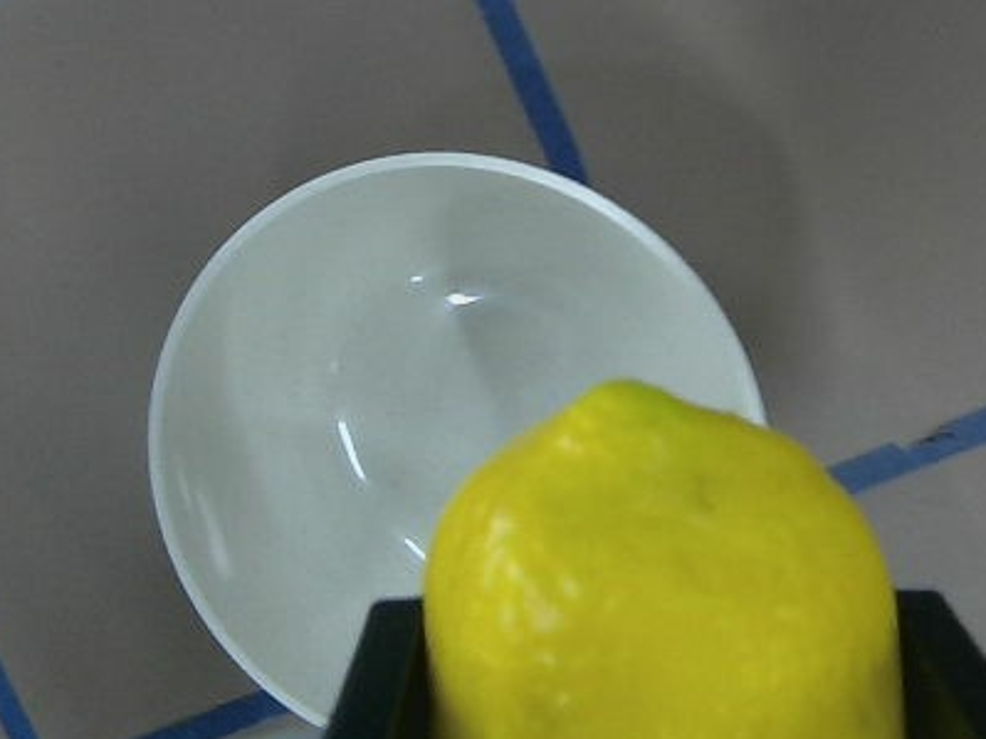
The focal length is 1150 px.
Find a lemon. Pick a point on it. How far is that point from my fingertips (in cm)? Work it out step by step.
Where the fingertips would meet: pixel (654, 654), depth ≈ 16.0 cm
Lemon: pixel (665, 621), depth ≈ 12.8 cm
Forward = object depth − fingertip depth = 12.8 − 16.0 = -3.2 cm
Right of the fingertips ≈ -0.1 cm
Down from the fingertips ≈ -1.5 cm
Total distance = √(forward² + right² + down²) = √((-3.2)² + (-0.1)² + (-1.5)²) = 3.5 cm
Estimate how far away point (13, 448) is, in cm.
36.8
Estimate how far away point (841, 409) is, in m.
0.331
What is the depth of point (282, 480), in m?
0.323
